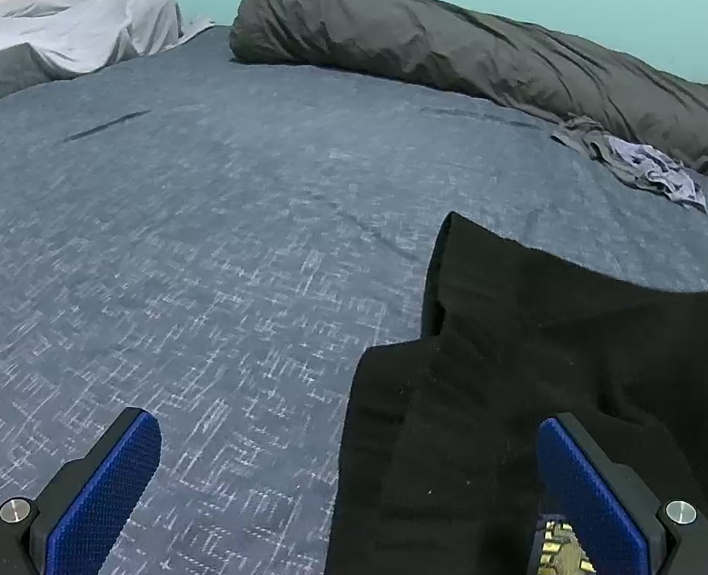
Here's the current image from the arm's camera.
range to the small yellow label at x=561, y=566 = 0.14 m.
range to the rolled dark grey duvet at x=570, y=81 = 0.83 m.
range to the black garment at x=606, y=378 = 0.22 m.
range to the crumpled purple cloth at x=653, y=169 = 0.69 m.
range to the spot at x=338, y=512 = 0.17 m.
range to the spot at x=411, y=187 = 0.48 m.
